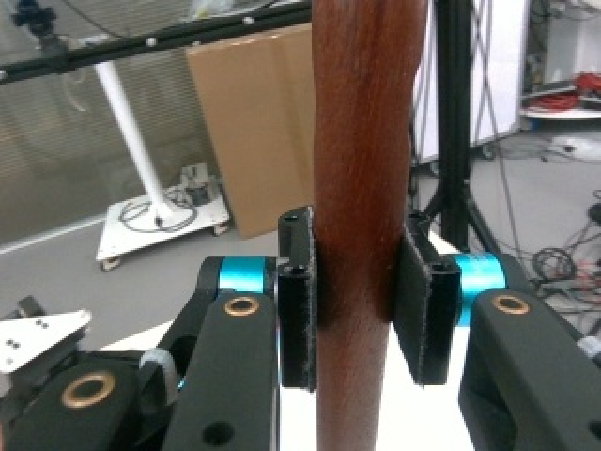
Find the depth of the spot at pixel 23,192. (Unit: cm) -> 238cm.
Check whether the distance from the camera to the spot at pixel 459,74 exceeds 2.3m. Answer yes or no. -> No.
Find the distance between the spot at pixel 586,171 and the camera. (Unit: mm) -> 2044mm.
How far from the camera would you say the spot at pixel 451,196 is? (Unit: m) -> 1.43m.
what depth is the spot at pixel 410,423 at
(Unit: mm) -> 419mm.
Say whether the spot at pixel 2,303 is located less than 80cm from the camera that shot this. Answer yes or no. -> No.
